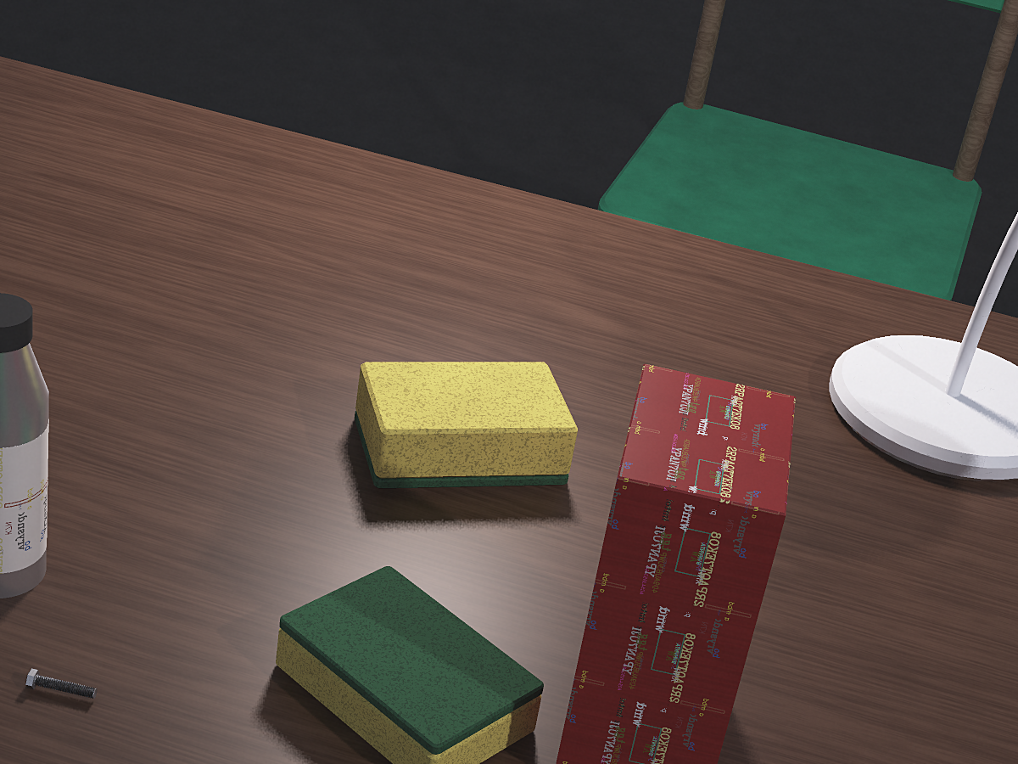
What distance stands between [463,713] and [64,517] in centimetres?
25.0

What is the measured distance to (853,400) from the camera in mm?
1098

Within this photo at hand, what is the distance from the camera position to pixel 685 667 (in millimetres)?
765

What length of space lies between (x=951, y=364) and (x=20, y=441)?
1.973 ft

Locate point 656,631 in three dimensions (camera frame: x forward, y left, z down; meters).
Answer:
(0.759, -0.061, 0.104)

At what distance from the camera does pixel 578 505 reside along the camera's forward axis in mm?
993

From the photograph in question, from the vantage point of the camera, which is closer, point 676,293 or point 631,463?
point 631,463

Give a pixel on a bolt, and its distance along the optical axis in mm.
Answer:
[58,684], 807 mm

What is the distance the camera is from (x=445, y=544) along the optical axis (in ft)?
3.101

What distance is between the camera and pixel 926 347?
1167mm

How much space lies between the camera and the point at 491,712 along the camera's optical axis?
798mm

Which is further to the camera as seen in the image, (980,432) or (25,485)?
(980,432)

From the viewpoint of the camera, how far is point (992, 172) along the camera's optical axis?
145.16 inches

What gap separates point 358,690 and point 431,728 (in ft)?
0.132

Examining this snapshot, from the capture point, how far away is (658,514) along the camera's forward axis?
0.730m

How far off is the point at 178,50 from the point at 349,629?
9.660 feet

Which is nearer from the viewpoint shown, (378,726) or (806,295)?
(378,726)

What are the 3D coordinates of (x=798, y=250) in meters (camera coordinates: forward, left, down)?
(2.192, -0.348, -0.157)
